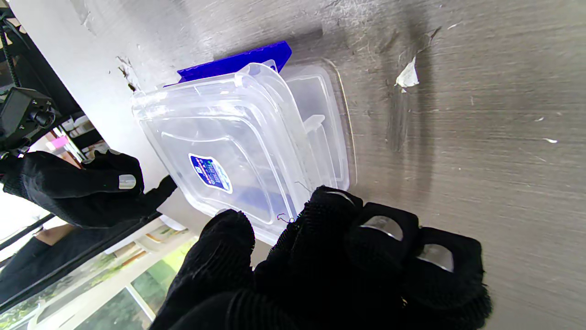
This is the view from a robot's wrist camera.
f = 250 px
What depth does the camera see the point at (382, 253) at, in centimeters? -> 9.0
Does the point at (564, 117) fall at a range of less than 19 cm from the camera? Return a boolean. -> True
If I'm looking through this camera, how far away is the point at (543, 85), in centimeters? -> 11.4
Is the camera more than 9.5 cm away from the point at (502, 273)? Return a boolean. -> True
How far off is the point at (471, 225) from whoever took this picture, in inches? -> 7.1
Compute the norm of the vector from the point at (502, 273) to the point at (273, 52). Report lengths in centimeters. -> 23.1
